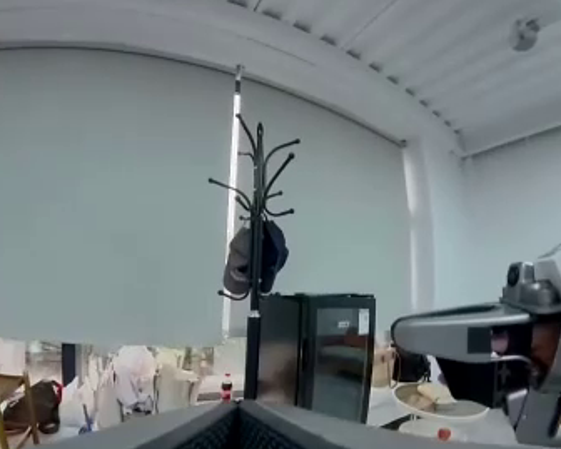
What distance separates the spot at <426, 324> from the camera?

0.17 m

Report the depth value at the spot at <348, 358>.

0.93 m

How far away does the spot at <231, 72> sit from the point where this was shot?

1.76 m

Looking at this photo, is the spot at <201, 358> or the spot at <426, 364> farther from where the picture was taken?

the spot at <426, 364>

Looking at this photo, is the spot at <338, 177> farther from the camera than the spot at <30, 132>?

yes

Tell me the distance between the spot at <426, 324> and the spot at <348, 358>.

0.90 m

